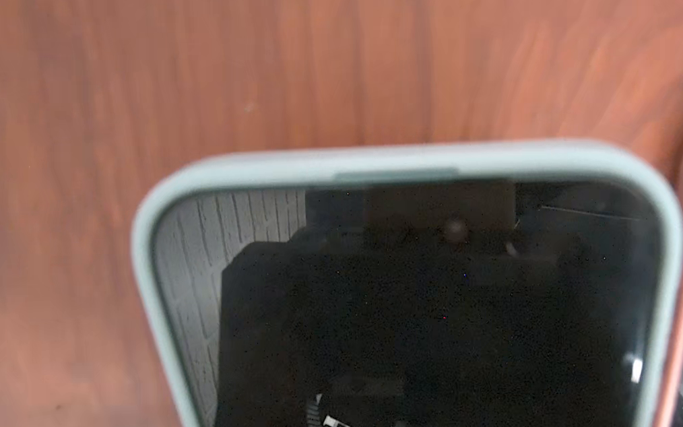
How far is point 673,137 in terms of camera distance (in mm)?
92

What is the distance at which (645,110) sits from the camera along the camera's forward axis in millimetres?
91

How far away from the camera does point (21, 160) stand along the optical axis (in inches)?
3.74

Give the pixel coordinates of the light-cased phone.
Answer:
(420, 334)

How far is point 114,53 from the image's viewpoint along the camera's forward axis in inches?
3.59

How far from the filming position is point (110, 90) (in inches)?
3.64

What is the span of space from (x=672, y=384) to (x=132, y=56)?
13.5 cm

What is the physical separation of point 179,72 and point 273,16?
0.019 meters

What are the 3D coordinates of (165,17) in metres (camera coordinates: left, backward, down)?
(0.029, -0.090, -0.031)

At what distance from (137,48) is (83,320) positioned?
0.167 feet

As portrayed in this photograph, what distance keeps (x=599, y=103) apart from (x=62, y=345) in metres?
0.121

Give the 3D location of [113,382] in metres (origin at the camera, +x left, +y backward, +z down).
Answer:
(0.047, -0.104, 0.034)

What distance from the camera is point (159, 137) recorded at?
0.094 meters

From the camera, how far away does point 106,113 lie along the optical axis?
93 mm

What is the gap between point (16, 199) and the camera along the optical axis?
9.6cm
